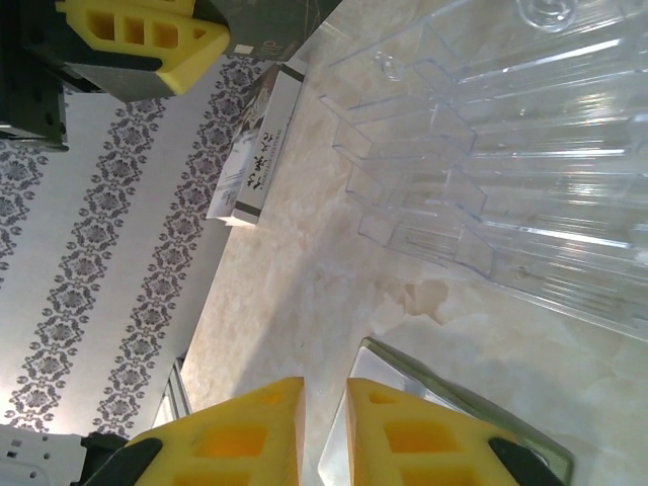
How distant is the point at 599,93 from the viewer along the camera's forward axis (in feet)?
0.655

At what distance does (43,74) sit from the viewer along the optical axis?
167mm

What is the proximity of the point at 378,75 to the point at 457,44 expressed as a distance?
0.366ft

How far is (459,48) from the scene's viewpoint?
0.310 m

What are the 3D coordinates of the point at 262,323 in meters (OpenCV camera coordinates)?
(-0.072, 0.090, 0.469)

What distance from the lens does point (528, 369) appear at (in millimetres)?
189

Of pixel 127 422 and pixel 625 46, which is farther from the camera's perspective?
pixel 127 422

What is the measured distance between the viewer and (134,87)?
18.0cm

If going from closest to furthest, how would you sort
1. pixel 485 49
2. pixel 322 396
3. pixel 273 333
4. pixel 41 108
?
1. pixel 41 108
2. pixel 485 49
3. pixel 322 396
4. pixel 273 333

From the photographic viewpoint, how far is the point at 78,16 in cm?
15.0

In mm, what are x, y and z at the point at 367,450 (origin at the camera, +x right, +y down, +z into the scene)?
(7, 32, 62)

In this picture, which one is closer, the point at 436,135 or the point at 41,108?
the point at 41,108

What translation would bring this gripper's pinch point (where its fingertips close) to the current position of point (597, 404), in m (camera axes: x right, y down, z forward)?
(0.111, 0.029, 0.067)

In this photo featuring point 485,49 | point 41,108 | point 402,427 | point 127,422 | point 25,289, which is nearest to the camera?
point 402,427

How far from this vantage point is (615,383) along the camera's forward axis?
0.517 feet

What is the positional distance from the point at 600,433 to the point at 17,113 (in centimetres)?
25.9

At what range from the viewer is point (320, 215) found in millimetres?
429

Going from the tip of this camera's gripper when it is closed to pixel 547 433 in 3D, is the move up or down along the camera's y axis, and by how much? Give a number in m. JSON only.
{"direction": "down", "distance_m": 0.047}

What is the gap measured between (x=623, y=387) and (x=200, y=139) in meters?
0.719

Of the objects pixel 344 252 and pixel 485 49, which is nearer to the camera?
pixel 485 49

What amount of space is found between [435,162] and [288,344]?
0.226 m

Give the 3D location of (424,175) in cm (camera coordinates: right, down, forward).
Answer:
(7.6, -5.4, 30.0)

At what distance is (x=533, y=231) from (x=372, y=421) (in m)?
0.177

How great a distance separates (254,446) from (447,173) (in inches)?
9.65

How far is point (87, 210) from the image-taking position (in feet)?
2.172

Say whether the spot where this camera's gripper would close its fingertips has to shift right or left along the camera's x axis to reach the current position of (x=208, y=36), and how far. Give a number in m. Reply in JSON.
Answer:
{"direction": "left", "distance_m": 0.052}

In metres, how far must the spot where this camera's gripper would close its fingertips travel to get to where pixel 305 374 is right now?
0.275
